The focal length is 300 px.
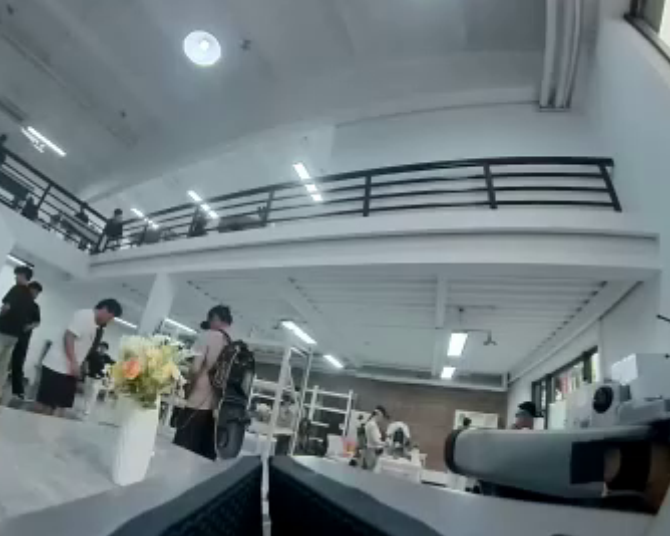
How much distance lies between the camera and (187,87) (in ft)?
13.862

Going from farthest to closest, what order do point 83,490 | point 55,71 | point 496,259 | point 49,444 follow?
1. point 55,71
2. point 496,259
3. point 49,444
4. point 83,490

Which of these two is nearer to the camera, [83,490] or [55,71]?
[83,490]

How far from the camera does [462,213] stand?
2.814m

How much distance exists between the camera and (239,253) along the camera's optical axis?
11.204 feet

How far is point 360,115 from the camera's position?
425.0cm

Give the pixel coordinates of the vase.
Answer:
(135,444)

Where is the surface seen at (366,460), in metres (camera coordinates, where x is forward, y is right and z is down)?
(4.069, 0.581, 2.848)

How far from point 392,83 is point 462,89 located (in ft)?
3.168

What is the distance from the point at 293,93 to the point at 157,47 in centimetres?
218.4

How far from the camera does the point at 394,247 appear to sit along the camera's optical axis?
2.936 metres

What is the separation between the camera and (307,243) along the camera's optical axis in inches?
126.84

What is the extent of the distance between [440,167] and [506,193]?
0.757 m

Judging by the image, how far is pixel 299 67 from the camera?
4.165 m

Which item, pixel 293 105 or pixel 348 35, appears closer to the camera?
pixel 348 35

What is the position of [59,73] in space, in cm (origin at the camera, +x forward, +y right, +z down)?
(341.8, -434.6, -357.3)

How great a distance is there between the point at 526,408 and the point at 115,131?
789.3 centimetres

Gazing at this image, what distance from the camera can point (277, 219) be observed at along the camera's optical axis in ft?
12.266
